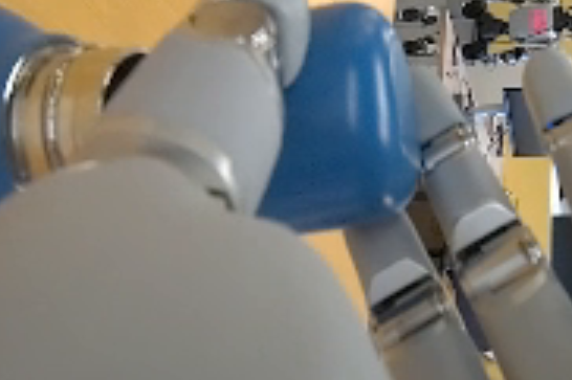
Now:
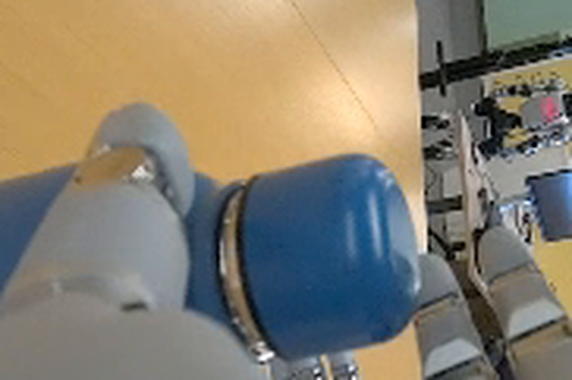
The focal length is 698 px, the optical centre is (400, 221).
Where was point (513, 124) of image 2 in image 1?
[500, 30]
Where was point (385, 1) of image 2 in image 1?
out of view
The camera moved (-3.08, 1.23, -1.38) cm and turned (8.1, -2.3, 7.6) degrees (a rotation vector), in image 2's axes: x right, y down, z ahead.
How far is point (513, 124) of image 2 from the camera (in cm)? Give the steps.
In image 1: (500, 30)
Lens distortion: small, but non-square pixels can throw off triangulation
Depth by eye ≈ 383.0 cm
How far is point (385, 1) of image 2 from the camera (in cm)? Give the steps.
In image 1: out of view, so can't triangulate
Depth by eye ≈ 117.8 cm
